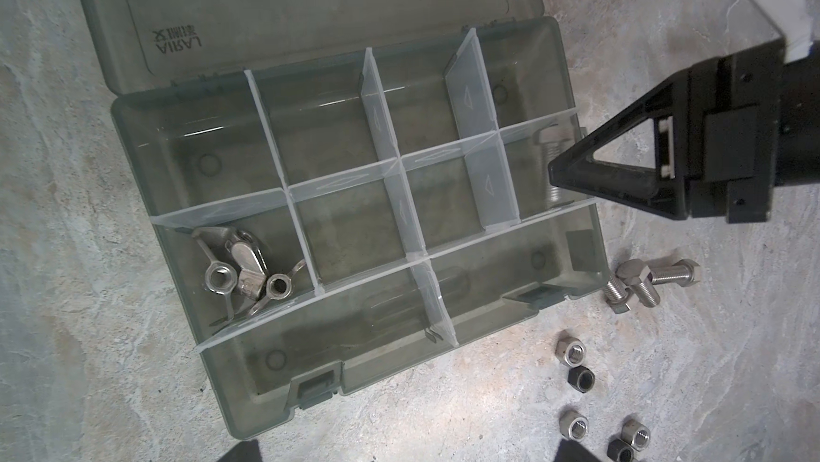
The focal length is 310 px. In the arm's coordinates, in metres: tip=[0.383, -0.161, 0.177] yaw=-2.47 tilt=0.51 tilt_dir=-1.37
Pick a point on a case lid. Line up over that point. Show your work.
Case lid: at (314, 10)
Going straight down, the gripper lands at: (354, 339)
Offset right in the image: about -0.030 m
Offset up in the image: about 0.234 m
Image right, in the arm's axes = (cos(yaw), sin(yaw)) = (cos(-2.47), sin(-2.47)) = (-0.783, -0.622)
Image up, in the arm's axes = (-sin(yaw), cos(yaw)) = (0.622, -0.783)
Move = offset right * image right + offset up * image up = -0.030 * (-0.783, -0.622) + 0.234 * (0.622, -0.783) = (0.169, -0.165) m
New position = tip + move = (0.383, -0.161) + (0.169, -0.165) = (0.552, -0.326) m
Distance to move = sqrt(0.169^2 + (-0.165)^2) = 0.236 m
Lined up already (within 0.02 m)? 0.236 >= 0.02, so no
